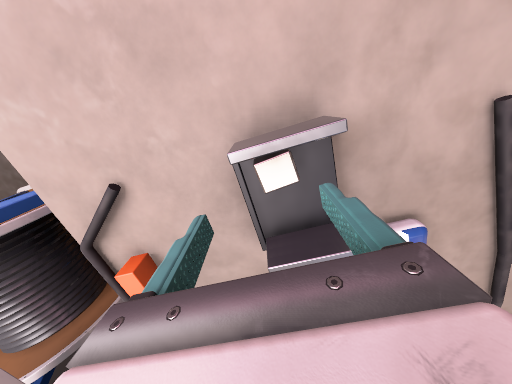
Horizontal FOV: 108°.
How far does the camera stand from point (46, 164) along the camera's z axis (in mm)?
264

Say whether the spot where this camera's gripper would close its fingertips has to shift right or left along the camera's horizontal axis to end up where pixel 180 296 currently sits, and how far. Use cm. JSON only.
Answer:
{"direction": "left", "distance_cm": 3.2}

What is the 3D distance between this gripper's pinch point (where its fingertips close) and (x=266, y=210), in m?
0.114

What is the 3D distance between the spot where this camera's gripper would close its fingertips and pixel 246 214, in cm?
14.5

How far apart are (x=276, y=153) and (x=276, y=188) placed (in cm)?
4.0

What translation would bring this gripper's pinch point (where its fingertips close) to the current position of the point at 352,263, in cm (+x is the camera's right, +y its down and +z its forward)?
(2.4, 0.7, -9.5)

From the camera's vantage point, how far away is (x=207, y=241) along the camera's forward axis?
5.66 inches

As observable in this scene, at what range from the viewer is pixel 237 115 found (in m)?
0.235

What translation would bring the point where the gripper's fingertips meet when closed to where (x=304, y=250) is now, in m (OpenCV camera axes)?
(0.056, 0.060, 0.087)

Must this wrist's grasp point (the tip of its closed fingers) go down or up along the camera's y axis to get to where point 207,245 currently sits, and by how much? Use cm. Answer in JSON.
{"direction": "down", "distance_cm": 2.5}

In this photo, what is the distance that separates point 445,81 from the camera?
218 mm

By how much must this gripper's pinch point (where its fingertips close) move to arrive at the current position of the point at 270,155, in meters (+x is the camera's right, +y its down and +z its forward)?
(0.011, -0.057, 0.064)

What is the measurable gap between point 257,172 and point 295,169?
43 mm

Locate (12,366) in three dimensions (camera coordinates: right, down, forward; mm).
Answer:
(-744, 533, 573)

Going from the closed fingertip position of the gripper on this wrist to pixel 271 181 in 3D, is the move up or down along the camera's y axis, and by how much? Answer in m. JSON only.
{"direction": "up", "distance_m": 0.027}

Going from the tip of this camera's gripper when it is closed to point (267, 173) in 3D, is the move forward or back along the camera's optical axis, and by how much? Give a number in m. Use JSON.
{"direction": "forward", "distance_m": 0.061}

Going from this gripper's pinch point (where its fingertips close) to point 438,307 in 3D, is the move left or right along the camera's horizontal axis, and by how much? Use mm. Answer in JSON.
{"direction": "right", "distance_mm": 34}

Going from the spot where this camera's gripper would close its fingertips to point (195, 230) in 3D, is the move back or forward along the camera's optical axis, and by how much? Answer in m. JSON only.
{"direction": "back", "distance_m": 0.019}

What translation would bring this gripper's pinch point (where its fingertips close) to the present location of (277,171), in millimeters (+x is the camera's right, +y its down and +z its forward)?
(18, -38, 60)

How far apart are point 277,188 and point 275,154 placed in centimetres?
4.0
